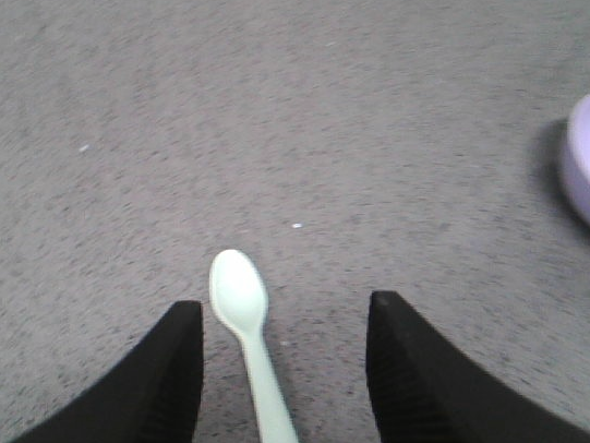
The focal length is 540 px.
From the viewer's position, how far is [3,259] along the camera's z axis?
33.7 centimetres

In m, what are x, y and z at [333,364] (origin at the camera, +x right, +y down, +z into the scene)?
(0.023, 0.087, 0.332)

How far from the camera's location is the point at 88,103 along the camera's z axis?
1.333 ft

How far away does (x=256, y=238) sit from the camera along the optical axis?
36.8cm

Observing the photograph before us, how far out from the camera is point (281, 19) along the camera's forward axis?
48.1cm

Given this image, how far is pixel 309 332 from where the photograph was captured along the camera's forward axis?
13.39 inches

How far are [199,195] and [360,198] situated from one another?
11.7 cm

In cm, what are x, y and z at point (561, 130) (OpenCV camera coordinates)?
(22.1, -7.6, 45.3)

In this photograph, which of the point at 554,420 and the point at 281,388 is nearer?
the point at 554,420

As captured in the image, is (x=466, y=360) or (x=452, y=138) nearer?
(x=466, y=360)

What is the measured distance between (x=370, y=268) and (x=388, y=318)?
26.6 cm

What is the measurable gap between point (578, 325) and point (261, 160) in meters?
0.24

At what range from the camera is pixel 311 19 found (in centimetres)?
48.5

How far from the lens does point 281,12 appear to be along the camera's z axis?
48.6cm

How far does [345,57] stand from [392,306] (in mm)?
391

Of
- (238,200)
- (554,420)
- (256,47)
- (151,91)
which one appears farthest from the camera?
(256,47)

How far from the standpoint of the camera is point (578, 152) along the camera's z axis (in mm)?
368

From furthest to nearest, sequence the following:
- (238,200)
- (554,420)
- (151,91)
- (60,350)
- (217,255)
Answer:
(151,91), (238,200), (217,255), (60,350), (554,420)

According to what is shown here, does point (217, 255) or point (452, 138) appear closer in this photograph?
point (217, 255)

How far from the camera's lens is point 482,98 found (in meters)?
0.46

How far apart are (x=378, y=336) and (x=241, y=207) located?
0.28 m

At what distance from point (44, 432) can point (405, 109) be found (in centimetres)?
41.2

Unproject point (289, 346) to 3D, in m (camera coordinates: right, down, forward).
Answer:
(-0.004, 0.077, 0.334)
